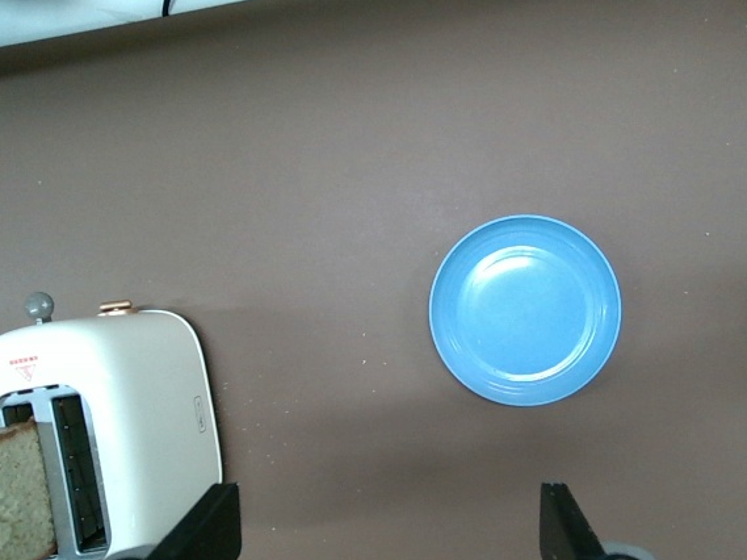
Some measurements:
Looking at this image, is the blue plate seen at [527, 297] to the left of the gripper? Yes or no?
no
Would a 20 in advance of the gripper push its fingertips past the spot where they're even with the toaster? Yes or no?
yes
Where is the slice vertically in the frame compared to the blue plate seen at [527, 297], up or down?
down
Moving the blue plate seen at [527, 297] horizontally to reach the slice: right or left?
left
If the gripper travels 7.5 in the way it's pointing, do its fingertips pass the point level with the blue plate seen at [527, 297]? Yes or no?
no
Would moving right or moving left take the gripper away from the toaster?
right
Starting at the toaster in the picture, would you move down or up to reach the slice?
down
